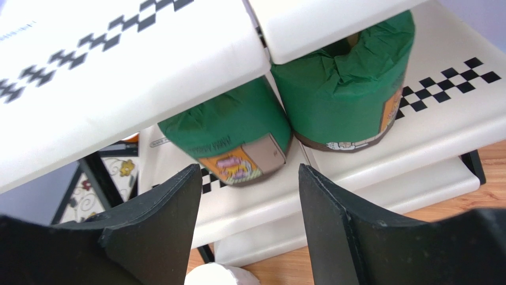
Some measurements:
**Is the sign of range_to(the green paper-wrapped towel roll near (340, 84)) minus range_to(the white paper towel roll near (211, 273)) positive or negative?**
negative

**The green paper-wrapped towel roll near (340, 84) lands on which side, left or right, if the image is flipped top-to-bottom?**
right

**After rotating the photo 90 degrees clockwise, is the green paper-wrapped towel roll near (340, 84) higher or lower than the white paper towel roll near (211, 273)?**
lower

